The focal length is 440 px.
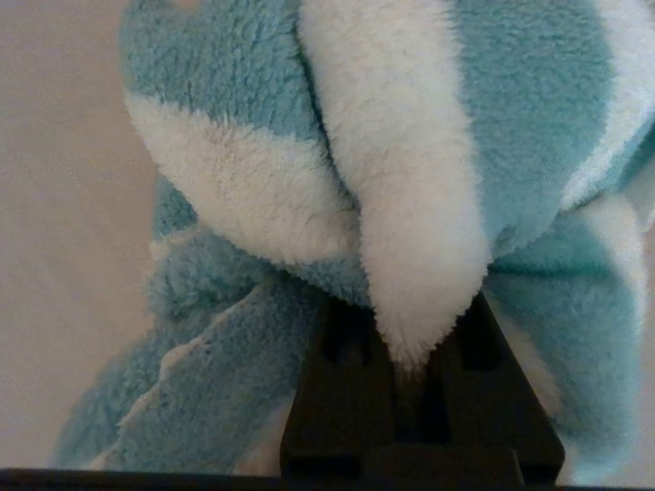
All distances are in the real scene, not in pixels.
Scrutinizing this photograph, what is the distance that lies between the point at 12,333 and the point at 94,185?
8.2 centimetres

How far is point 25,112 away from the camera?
0.269 m

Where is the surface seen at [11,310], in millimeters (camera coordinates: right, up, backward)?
(-155, -32, -227)

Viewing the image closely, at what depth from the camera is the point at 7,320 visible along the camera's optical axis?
0.225 m

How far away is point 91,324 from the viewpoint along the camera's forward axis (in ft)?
0.713

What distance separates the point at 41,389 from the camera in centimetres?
21.0

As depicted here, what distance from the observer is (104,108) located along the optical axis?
260mm

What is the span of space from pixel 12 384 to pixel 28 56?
0.198 metres

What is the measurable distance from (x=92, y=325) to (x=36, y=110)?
0.460 feet

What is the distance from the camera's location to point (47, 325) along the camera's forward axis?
221mm

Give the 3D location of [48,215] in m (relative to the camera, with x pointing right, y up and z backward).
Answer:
(-0.146, 0.016, -0.242)

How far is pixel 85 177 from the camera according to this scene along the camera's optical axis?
0.246 metres

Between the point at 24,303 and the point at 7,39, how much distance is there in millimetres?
179

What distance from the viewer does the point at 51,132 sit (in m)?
0.261

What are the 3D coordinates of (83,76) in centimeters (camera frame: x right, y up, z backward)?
(-14.4, 10.0, -27.2)

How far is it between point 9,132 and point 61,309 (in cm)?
11.7

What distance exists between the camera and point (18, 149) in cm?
26.0

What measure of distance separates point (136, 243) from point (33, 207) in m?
0.067
